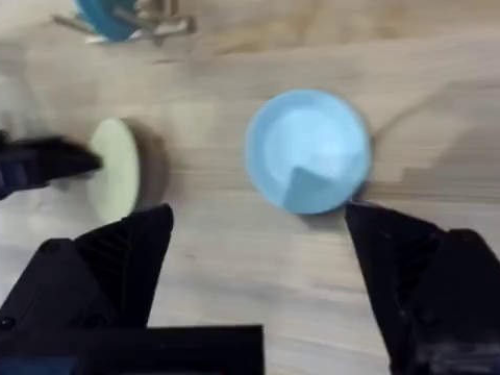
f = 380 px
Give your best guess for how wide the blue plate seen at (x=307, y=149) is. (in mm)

About 117 millimeters.

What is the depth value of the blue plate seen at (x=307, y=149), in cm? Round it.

It's 35 centimeters away.

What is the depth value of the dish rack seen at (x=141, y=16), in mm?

It's 367 millimeters away.

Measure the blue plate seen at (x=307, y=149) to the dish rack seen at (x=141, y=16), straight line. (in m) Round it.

Best guess: 0.21 meters.

